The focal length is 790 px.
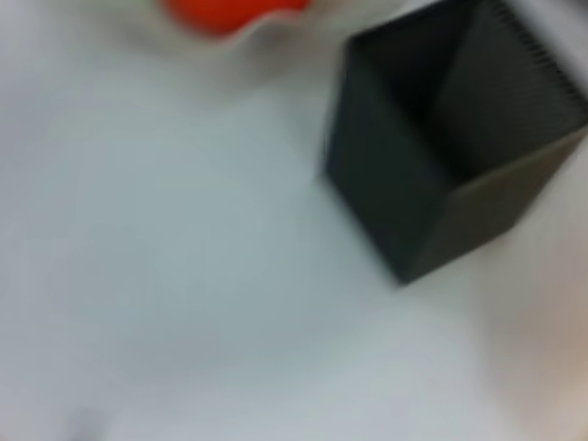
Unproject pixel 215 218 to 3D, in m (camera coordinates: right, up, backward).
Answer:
(-0.037, 0.001, -0.377)

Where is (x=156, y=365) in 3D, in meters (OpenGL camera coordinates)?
(-0.059, -0.063, -0.347)

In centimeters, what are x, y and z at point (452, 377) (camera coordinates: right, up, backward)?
(7.0, -6.9, -35.1)

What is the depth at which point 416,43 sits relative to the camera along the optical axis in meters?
0.314

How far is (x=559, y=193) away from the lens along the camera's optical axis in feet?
1.286

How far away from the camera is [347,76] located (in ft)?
1.020

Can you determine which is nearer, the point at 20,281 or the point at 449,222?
the point at 449,222

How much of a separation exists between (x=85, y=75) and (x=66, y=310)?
0.125m

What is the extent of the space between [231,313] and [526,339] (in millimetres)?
134

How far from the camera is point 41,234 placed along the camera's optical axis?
371 mm

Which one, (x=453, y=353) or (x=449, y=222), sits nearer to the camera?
(x=449, y=222)

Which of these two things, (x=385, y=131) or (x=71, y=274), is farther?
(x=71, y=274)

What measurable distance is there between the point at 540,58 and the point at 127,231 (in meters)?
0.197

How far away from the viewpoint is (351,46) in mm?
295

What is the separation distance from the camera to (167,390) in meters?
0.343

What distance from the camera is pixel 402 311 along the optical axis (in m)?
0.362

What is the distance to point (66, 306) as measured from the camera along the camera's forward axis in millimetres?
357

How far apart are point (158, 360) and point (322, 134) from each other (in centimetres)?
13.7

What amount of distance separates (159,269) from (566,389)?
0.190m

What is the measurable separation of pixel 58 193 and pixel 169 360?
0.322 feet

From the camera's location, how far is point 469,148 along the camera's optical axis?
0.372 metres
